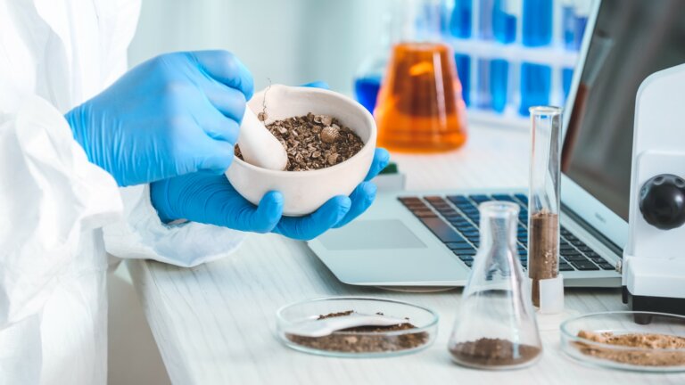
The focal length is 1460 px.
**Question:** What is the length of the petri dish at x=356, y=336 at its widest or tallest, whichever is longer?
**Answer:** 4.0 in

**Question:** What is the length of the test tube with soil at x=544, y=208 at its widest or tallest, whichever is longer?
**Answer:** 5.4 in

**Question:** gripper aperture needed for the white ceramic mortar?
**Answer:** 3.8 in

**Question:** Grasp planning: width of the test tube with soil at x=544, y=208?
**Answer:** 0.8 in

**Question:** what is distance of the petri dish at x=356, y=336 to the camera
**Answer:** 36.4 in

